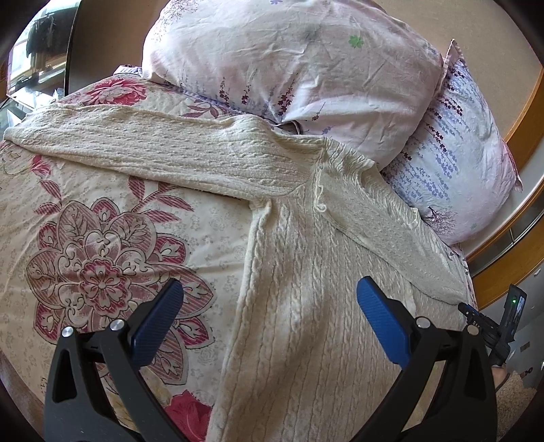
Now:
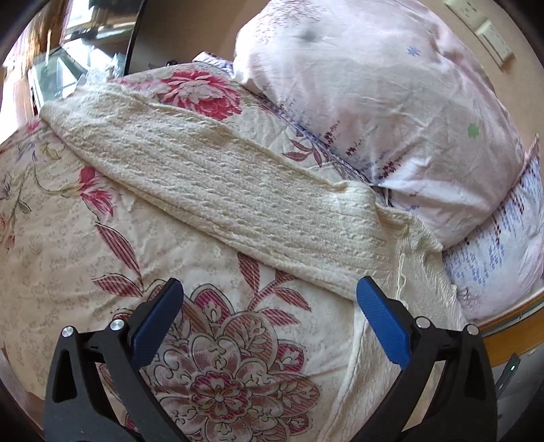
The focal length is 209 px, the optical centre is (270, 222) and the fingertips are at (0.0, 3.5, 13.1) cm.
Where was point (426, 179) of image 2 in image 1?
[323, 98]
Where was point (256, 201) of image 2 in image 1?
[146, 144]
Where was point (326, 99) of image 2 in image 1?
[209, 64]
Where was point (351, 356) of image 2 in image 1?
[247, 251]
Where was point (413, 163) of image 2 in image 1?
[303, 88]
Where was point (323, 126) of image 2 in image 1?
[214, 87]
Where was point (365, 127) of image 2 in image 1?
[247, 73]
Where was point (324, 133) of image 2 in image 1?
[218, 93]
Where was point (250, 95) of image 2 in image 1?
[156, 85]
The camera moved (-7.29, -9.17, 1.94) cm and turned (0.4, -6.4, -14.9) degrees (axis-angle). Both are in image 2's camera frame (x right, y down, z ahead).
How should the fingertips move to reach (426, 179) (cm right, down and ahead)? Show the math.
Match in image 1: (323, 98)
Lens distortion: too large to triangulate
Estimated depth ≈ 23.6 cm
Right of the camera ≈ 22.5 cm
Down from the camera ≈ -6.2 cm
Offset = (right, down, depth) - fingertips = (22.5, -6.2, 23.6) - (0.0, 3.5, 13.1) = (22.5, -9.7, 10.5) cm
Between the fingers? no
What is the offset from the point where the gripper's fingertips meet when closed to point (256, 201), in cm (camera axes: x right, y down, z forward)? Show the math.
Match in image 1: (146, 144)
Lens distortion: too large to triangulate
Estimated depth ≈ 17.3 cm
Right of the camera = (x - centre x) × depth / focal length = (256 - 270) × 17.3 / 209 = -1.2 cm
Down from the camera = (y - centre y) × depth / focal length = (201 - 222) × 17.3 / 209 = -1.7 cm
Offset = (right, down, depth) - fingertips = (-1.2, -1.7, 17.3) - (0.0, 3.5, 13.1) = (-1.2, -5.2, 4.2) cm
Between the fingers? no
